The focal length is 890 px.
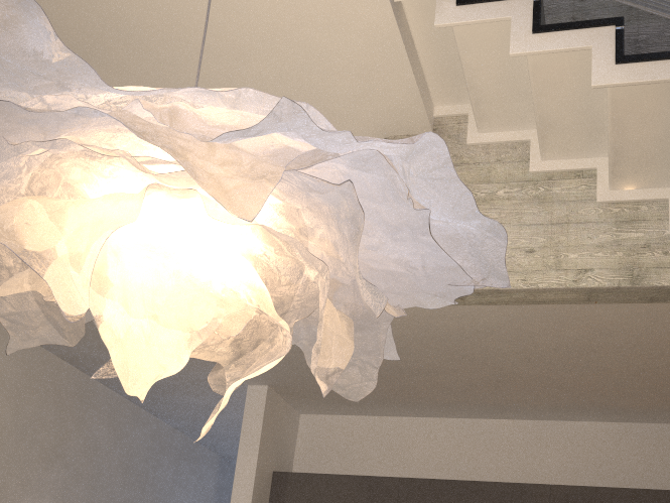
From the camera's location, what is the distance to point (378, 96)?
415 cm

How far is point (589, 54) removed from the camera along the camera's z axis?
3.43m

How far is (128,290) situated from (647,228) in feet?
9.74

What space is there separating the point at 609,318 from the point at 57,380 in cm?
336

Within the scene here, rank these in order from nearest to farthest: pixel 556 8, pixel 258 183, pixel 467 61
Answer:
pixel 258 183
pixel 467 61
pixel 556 8

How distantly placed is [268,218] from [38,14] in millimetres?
488

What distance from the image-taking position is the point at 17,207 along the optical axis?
1.42 metres

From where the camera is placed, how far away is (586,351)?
14.7 feet

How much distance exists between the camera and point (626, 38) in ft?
14.1

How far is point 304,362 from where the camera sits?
5.11 m

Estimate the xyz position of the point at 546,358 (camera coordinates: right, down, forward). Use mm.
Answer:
(1103, 556, 4619)

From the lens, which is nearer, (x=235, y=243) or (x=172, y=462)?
(x=235, y=243)

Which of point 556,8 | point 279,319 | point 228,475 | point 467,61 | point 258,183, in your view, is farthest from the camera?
point 228,475

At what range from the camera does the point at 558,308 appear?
13.2 feet

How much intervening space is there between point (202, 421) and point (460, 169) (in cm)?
334

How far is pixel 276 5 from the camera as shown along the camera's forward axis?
3690 millimetres

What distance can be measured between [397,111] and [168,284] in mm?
2986

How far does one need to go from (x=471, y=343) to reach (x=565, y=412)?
1.27 meters

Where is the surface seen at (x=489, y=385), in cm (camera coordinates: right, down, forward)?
(89, 78, 512)

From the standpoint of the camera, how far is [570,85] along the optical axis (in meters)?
3.60

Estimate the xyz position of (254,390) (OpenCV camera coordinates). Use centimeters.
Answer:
(-51, 88, 561)

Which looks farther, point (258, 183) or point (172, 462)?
point (172, 462)

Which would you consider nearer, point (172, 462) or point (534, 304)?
point (534, 304)
